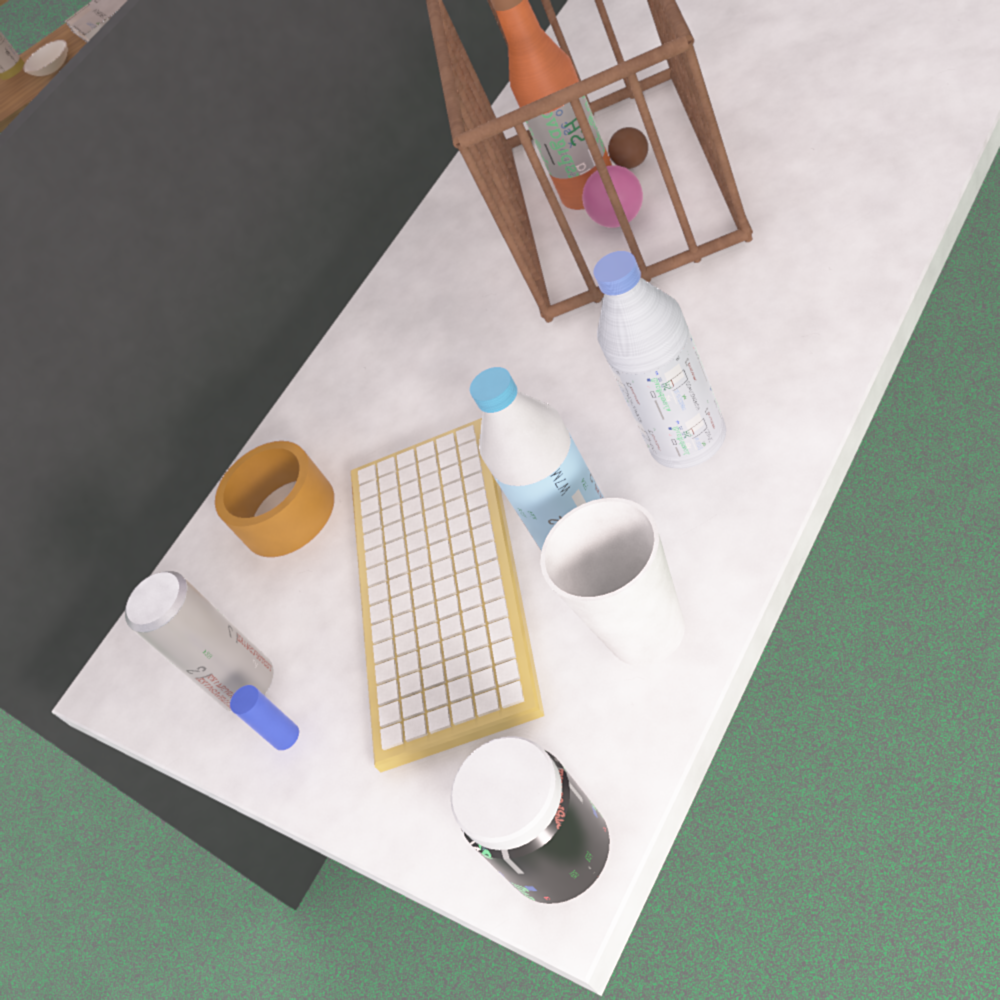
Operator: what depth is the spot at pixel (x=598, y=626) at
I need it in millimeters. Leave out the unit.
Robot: 813
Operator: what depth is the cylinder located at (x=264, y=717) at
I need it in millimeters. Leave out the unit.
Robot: 907
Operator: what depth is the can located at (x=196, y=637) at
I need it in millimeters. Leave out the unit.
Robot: 905
